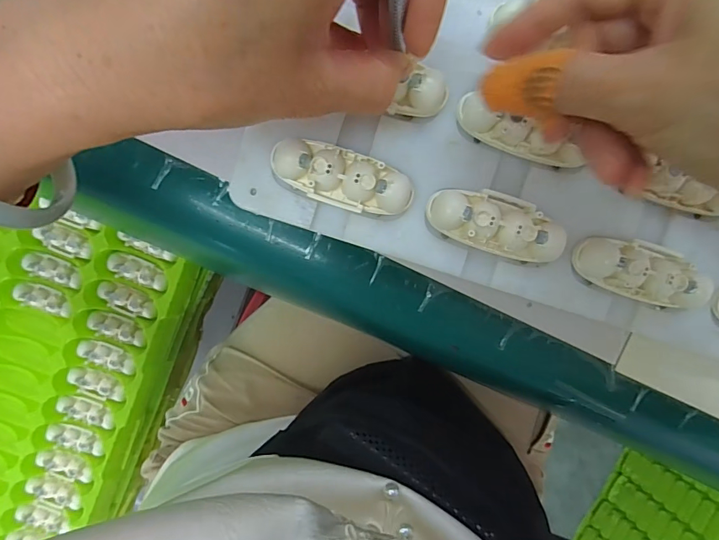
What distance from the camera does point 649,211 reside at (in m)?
0.211

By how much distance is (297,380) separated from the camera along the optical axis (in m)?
0.372

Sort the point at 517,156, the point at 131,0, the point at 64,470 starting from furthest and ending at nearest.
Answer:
the point at 64,470, the point at 517,156, the point at 131,0

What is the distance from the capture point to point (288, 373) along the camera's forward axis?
1.229ft

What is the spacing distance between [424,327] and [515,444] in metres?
0.240

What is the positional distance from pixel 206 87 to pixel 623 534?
130.9 cm

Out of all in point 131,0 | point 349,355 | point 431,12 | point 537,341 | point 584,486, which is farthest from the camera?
point 584,486

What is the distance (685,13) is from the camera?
123 mm

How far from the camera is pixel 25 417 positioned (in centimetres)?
44.4

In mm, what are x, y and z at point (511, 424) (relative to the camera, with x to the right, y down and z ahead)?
(139, 141, 406)

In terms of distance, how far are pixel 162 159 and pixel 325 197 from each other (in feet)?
0.281

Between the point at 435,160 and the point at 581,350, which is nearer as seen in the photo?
the point at 435,160

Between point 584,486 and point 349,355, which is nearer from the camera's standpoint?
point 349,355

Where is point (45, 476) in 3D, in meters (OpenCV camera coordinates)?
(-0.320, 0.211, 0.454)

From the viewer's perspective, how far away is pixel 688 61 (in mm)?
121

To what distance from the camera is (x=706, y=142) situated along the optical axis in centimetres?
12.2

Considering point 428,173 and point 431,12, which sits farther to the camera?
point 428,173

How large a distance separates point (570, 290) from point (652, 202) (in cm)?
5.5

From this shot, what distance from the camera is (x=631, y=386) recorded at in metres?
0.237

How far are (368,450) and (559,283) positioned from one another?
161 mm

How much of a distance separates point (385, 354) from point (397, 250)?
19.7 centimetres

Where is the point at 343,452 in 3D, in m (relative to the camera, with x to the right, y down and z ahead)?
(-0.010, 0.119, 0.290)

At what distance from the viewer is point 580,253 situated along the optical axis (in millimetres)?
206
